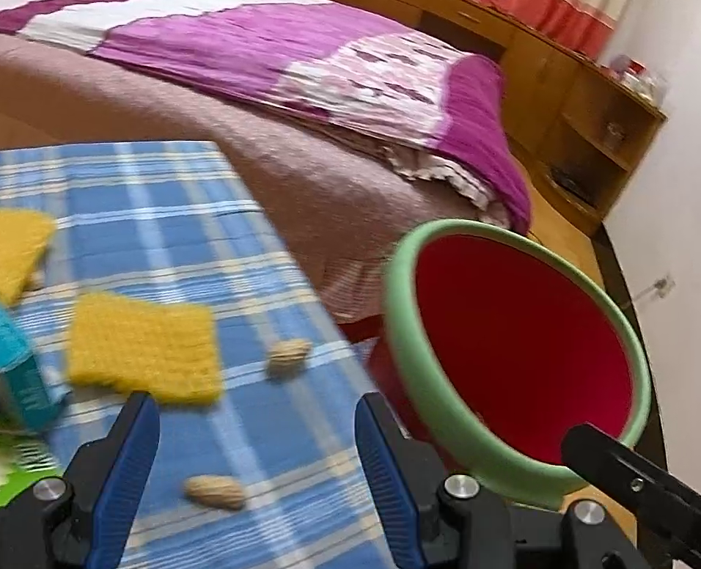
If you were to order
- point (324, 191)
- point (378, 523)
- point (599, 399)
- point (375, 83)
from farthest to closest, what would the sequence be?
point (375, 83) > point (324, 191) > point (599, 399) > point (378, 523)

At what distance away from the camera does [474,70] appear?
1.380 metres

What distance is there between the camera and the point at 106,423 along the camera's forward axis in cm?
18.6

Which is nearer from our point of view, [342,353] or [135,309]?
[135,309]

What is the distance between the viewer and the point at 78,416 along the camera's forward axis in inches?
7.13

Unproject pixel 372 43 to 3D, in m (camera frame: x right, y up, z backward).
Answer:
(0.095, 0.743, -1.263)

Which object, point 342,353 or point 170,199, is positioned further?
point 170,199

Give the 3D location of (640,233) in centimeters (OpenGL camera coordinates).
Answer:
(133.6, 22.3, -173.2)

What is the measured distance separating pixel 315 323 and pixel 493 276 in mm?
219

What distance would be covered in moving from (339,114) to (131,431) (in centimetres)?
69.7

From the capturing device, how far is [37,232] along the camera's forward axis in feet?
0.745

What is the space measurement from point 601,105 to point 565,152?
386 millimetres

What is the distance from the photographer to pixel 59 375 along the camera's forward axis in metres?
0.177

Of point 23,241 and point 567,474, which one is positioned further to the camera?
point 567,474

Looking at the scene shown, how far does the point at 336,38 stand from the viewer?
3.851 ft

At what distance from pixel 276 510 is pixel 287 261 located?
181 mm

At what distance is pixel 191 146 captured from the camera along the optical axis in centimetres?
39.9

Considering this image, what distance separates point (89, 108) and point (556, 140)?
251.0 cm

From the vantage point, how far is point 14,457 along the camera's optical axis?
136mm

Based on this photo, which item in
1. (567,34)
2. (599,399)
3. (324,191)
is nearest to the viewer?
(599,399)

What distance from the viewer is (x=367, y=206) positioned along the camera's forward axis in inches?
27.11

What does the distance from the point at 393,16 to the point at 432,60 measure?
1625 millimetres

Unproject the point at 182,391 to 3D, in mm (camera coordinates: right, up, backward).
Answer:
(-81, -53, -206)
